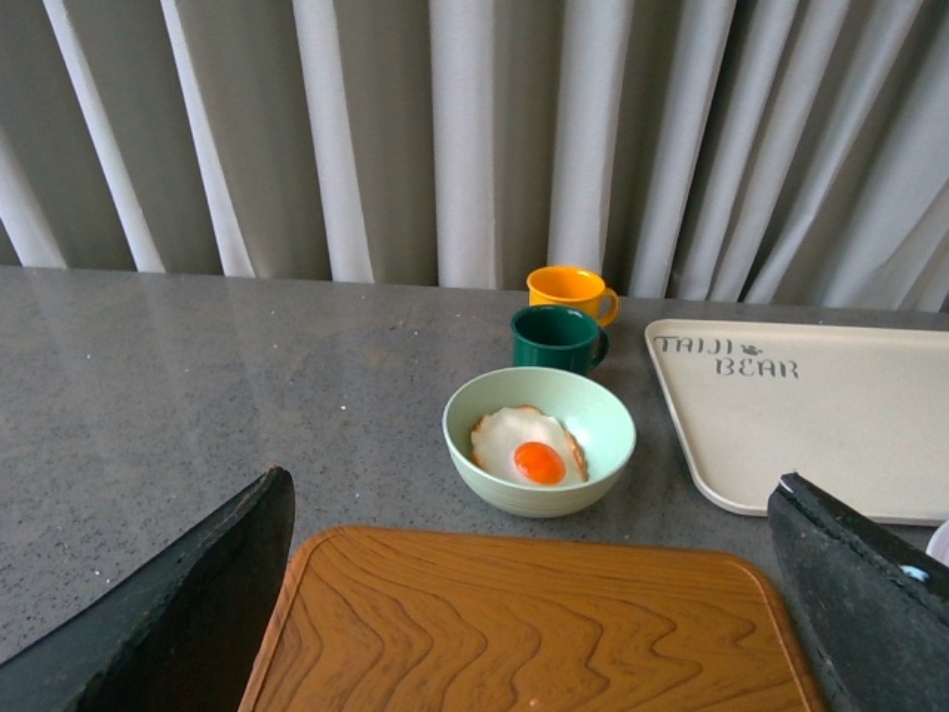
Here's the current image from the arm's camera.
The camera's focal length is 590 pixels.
is the green bowl thinner than 300 mm across
Yes
